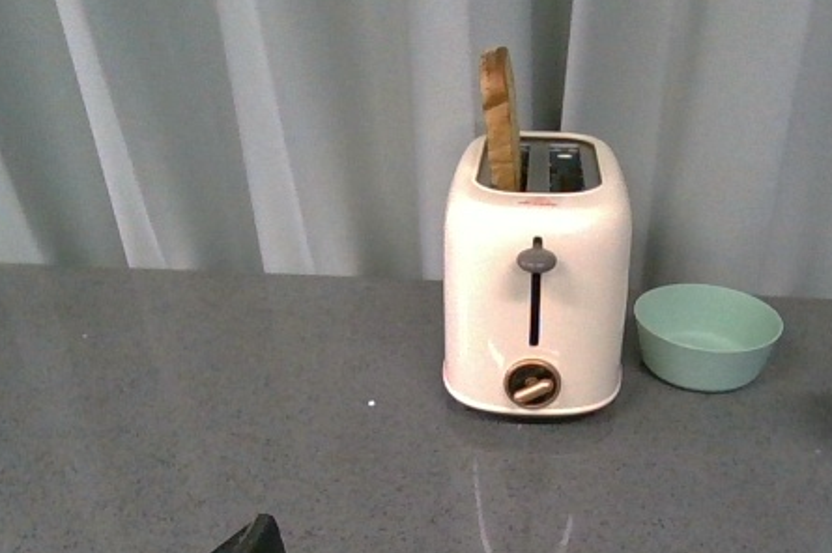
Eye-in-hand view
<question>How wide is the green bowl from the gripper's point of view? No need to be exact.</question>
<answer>11 centimetres</answer>
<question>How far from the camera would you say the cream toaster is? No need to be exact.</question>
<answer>48 centimetres</answer>
